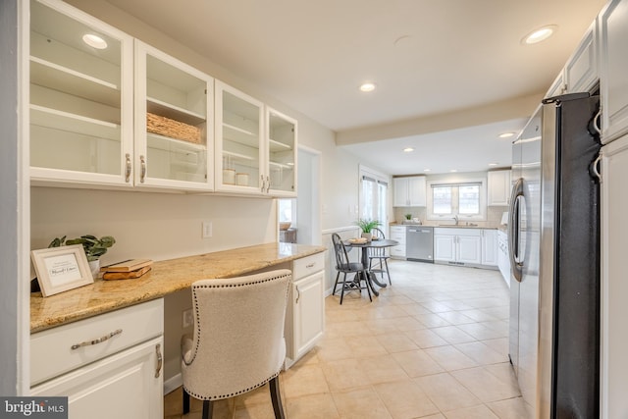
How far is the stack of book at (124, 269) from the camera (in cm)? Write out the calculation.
Opposite edges: (101, 271), (151, 267)
Actual span ≈ 24.9 cm
Span in the image = √((151 - 101)² + (271 - 267)²) = 50 px
Focal length ≈ 250 px
Depth = focal length · actual span / span in the image = 250 · 24.9 / 50 = 124.5 cm
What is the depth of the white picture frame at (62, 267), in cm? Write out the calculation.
Opposite edges: (36, 277), (88, 261)
Actual span ≈ 23.0 cm
Span in the image = √((88 - 36)² + (277 - 261)²) = 54 px
Depth = focal length · actual span / span in the image = 250 · 23.0 / 54 = 106.5 cm
